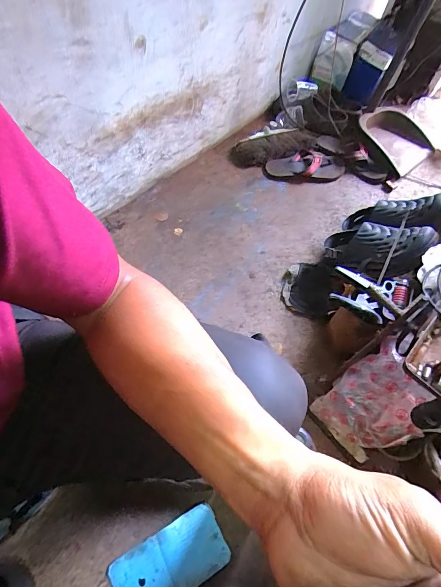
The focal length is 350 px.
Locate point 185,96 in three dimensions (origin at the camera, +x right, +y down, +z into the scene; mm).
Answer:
(-93, -530, 944)

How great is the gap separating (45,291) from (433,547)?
26.1cm

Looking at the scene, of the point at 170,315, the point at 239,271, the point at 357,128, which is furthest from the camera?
the point at 357,128

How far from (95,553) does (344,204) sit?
40.91 inches

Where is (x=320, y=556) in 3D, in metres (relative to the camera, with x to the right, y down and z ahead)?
(0.048, 0.128, 0.170)

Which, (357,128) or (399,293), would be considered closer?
(399,293)

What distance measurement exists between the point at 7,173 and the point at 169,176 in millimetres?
933

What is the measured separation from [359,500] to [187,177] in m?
1.060

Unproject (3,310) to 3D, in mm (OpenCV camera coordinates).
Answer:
(-251, 20, 408)

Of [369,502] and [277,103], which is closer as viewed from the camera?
[369,502]

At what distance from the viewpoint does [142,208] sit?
1.024 m

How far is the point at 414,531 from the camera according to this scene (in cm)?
15.0

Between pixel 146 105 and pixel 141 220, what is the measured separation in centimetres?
29.4

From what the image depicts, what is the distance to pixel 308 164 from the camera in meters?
1.123

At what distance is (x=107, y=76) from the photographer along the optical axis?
72.2 cm

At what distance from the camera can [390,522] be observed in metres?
0.154

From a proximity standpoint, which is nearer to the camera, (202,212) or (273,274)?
(273,274)

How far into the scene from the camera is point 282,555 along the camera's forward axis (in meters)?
0.178

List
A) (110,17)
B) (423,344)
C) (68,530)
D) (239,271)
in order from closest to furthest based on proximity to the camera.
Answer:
(423,344), (68,530), (110,17), (239,271)

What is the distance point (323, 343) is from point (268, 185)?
53.6cm

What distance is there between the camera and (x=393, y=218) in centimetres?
83.5

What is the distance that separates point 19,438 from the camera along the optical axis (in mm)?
415

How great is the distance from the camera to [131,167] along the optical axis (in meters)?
0.935
